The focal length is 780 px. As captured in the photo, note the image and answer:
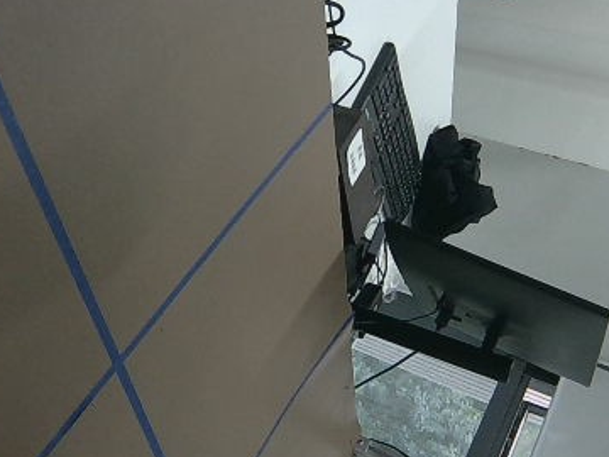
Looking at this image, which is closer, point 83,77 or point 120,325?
point 83,77

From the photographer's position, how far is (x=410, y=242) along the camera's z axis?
1130 millimetres

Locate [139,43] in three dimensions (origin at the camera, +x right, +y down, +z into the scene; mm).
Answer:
(-121, -136, 569)

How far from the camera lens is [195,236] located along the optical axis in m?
0.72

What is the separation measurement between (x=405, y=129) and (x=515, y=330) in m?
0.41

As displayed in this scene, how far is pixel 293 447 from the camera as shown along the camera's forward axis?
1.15 m

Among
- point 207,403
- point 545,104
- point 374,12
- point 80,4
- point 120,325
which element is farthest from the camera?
point 545,104

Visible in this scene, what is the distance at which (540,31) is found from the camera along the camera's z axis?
8.460ft

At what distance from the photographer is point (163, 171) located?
0.65 m

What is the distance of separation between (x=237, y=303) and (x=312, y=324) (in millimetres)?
236

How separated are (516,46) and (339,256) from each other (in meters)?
1.78

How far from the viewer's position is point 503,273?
1.06m

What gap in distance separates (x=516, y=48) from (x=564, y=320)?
5.570ft

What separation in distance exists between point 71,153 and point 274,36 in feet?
0.89

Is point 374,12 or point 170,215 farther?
point 374,12

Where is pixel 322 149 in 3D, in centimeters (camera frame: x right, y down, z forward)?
(2.1, -9.2, 91.3)

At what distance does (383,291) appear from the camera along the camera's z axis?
1.44 m

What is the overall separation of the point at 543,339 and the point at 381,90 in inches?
18.09

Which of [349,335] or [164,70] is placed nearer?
[164,70]

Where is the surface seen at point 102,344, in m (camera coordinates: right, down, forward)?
(-0.168, 0.096, 0.649)

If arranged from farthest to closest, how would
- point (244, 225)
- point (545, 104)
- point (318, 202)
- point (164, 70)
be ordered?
point (545, 104)
point (318, 202)
point (244, 225)
point (164, 70)

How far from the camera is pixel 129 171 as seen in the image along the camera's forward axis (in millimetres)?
608

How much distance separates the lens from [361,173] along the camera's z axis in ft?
3.88
